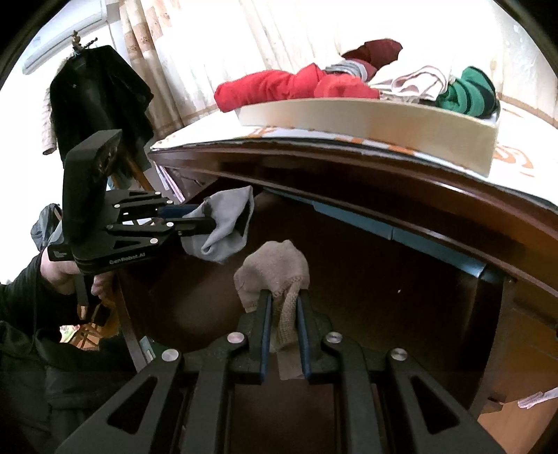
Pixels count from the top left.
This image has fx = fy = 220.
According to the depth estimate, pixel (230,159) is 0.227 meters from the camera.
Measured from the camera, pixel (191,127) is 0.474 meters away.
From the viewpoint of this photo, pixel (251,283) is 0.121 meters away.
